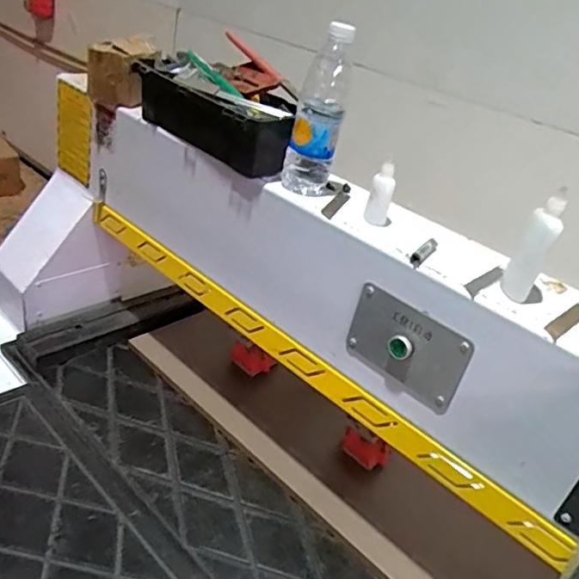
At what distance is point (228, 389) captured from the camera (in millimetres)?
1097

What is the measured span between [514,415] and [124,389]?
677mm

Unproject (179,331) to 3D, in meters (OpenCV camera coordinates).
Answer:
(-0.228, 0.087, 1.119)

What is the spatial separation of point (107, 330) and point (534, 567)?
821 millimetres

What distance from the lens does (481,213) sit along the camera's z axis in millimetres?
2013

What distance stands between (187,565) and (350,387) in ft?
1.10

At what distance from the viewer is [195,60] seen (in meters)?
0.86

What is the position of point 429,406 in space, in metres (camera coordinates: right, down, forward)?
(0.168, 0.140, 0.656)

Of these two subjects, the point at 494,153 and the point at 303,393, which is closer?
the point at 303,393

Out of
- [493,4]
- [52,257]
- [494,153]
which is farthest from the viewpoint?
[494,153]

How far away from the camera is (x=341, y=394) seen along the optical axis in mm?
737

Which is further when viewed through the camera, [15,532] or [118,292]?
[118,292]

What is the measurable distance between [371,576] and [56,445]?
1.706 ft

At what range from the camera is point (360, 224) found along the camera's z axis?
691 mm

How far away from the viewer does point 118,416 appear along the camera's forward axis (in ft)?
3.06

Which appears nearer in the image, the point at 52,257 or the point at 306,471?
the point at 306,471

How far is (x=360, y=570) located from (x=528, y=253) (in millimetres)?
517

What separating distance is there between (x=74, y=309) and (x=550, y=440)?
91.0 centimetres

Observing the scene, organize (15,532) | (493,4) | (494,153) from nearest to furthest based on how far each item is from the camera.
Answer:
(15,532), (493,4), (494,153)

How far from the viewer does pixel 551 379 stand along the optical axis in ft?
1.80

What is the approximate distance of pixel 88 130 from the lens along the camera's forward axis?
98.9cm

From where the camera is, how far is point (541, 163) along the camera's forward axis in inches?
70.14

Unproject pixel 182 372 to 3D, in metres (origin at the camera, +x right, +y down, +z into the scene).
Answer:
(-0.206, 0.160, 1.043)
